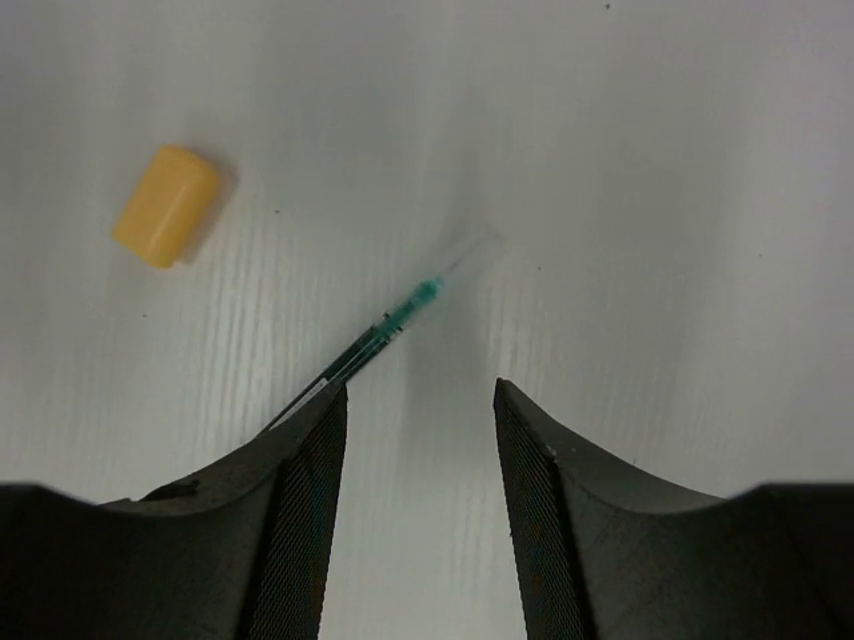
1. how far left or right do the fingers have to go to be in line with the orange cap
[centimeters]
Left by 8.4 cm.
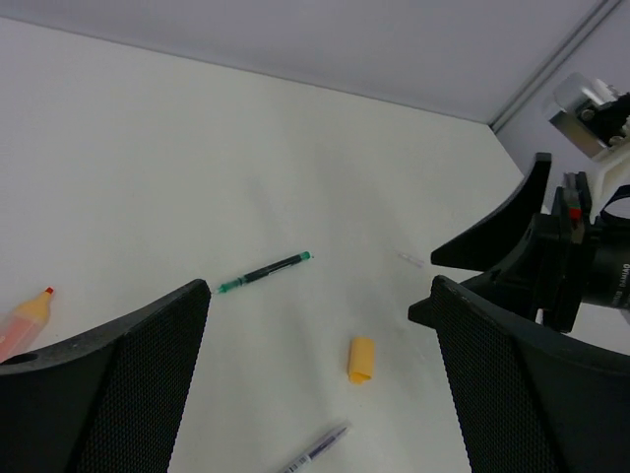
2. how far left or right do the fingers have to go to be in line with the orange-ended pen
[centimeters]
Left by 22.2 cm.
